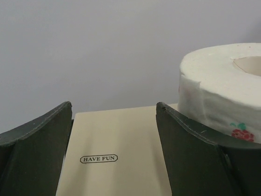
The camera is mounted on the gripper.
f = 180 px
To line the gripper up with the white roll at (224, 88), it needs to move 2.2 inches to the right.
